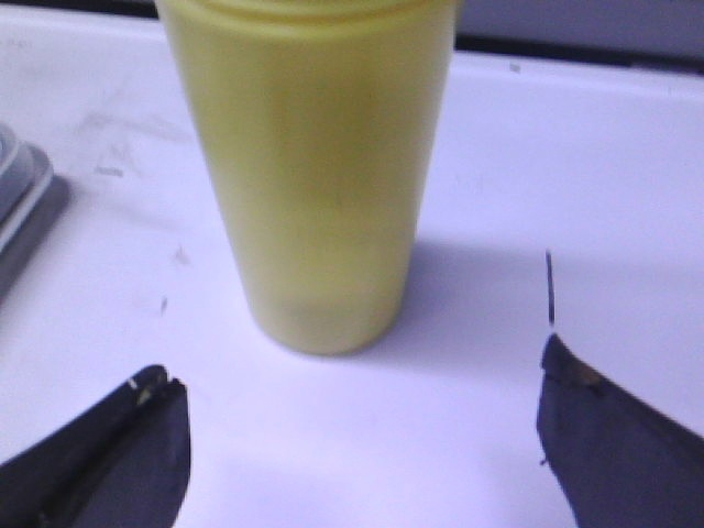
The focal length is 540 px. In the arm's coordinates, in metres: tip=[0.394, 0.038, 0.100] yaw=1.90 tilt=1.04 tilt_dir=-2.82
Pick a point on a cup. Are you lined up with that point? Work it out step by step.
Cup: at (314, 94)
Going straight down, the gripper lands at: (360, 502)
Error right in the image ≈ -0.008 m
Error up in the image ≈ 0.041 m
Image right, in the arm's axes = (cos(yaw), sin(yaw)) = (cos(1.90), sin(1.90)) = (-0.323, 0.946)
Image up, in the arm's axes = (-sin(yaw), cos(yaw)) = (-0.946, -0.323)
Move = error right · image right + error up · image up = -0.008 · (-0.323, 0.946) + 0.041 · (-0.946, -0.323) = (-0.036, -0.021) m
New position = tip + move = (0.394, 0.038) + (-0.036, -0.021) = (0.358, 0.017) m
Length of the move = √((-0.036)² + (-0.021)²) = 0.042 m
Lined up (within 0.02 m)? 0.042 ≥ 0.02, so no
